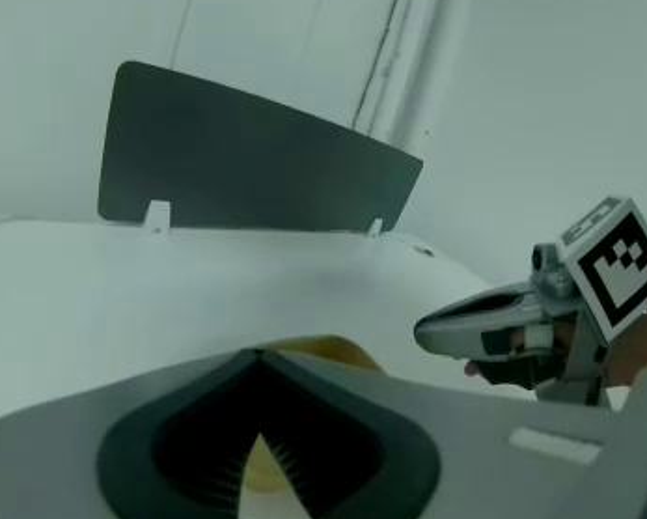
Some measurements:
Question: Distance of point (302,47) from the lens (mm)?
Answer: 503 mm.

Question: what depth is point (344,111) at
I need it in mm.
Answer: 677 mm.

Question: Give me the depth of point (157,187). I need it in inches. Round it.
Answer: 14 in.

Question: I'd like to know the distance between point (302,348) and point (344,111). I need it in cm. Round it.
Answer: 62 cm.

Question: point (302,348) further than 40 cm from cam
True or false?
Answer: False.

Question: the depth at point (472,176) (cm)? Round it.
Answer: 87 cm.

